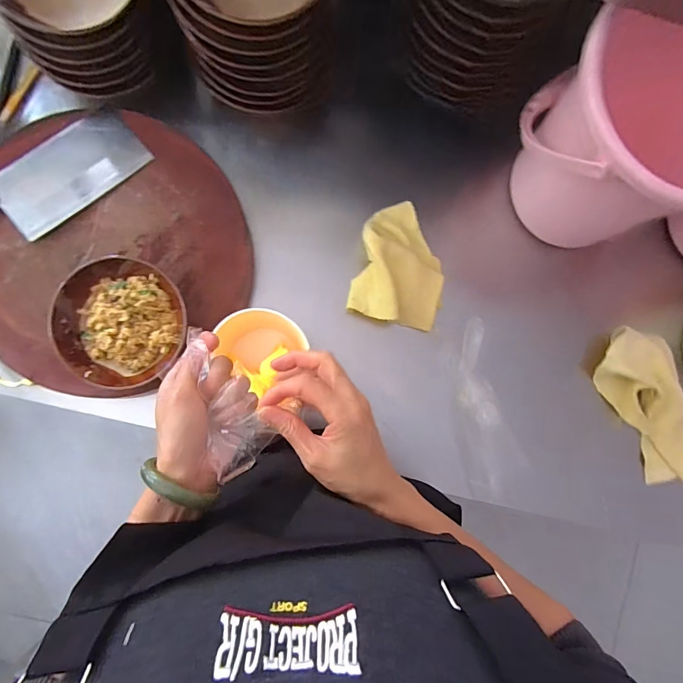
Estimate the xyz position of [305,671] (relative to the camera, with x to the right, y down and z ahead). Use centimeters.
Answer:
(-1.6, 14.8, 15.8)

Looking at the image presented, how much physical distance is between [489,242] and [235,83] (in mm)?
457

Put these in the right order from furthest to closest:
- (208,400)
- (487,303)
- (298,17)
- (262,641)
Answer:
(487,303) > (298,17) > (208,400) > (262,641)

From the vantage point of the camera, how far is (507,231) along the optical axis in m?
0.695

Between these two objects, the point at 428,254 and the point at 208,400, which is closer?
the point at 208,400

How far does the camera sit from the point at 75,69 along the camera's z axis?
541 mm

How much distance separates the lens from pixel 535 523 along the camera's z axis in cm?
144.8

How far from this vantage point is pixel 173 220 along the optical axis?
0.571 meters

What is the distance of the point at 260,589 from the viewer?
19.1 centimetres

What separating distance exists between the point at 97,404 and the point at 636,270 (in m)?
0.899

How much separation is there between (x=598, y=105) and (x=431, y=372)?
34.7 centimetres

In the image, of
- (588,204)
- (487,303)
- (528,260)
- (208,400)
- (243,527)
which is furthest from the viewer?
(487,303)

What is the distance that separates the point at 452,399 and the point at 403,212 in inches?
11.44

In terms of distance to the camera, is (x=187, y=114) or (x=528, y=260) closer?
(x=187, y=114)

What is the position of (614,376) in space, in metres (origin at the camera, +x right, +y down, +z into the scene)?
(0.425, 0.061, 0.629)

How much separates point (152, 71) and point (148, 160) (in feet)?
0.406

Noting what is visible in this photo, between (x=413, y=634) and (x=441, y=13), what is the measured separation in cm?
61.0

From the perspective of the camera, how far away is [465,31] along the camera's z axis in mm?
506

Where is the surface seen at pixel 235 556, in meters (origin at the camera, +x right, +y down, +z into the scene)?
(-0.061, 0.124, 0.210)

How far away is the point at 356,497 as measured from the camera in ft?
0.952

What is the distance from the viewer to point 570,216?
1.919 feet

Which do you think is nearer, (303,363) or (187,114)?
(303,363)

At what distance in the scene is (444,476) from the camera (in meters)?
0.604
